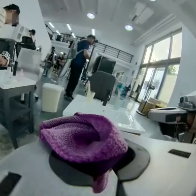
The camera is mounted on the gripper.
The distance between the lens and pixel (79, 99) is 0.76 meters.
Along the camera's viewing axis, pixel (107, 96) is 0.78 meters out.
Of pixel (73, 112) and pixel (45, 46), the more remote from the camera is pixel (45, 46).
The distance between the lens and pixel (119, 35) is 5.15 meters.
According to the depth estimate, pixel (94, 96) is 1.23 meters from the camera.
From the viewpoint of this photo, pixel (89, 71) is 1.49 meters away.
